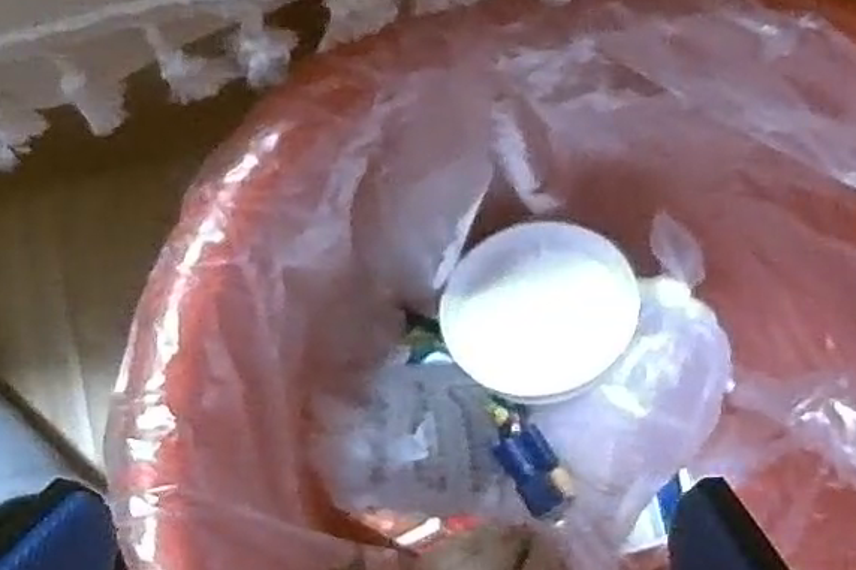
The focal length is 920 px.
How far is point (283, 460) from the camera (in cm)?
28.8
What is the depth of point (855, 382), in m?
0.330
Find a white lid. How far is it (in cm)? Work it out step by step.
Position in the image: (543, 298)
Edge pixels: (472, 375), (606, 241)
Size in the image = sqrt((606 - 472)^2 + (375 - 241)^2) = 190 px
Actual size: about 8.6 cm
Distance from the camera = focal length * actual size / size in the image = 920 * 8.6 / 190 = 41.6 cm
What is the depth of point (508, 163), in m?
0.338
